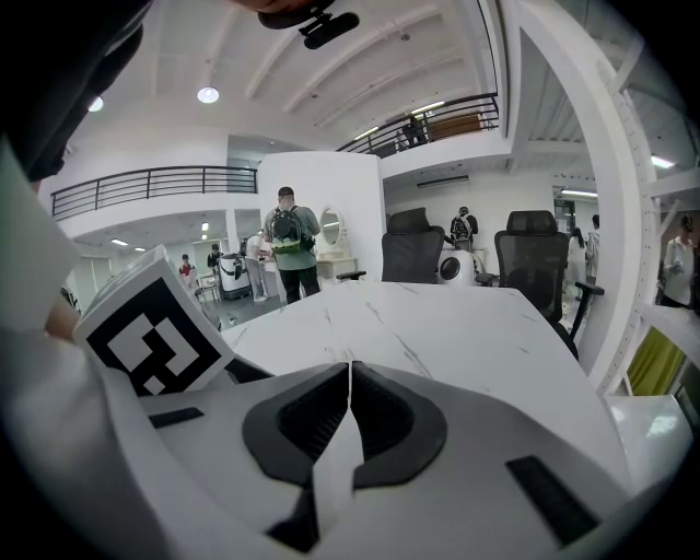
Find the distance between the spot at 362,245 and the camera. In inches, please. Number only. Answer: 84.1
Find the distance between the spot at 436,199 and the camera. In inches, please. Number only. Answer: 133.6
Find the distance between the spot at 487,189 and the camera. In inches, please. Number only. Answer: 104.0
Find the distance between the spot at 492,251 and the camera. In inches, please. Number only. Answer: 113.0
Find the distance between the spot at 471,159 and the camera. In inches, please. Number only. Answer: 78.6
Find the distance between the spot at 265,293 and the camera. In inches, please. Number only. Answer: 132.3
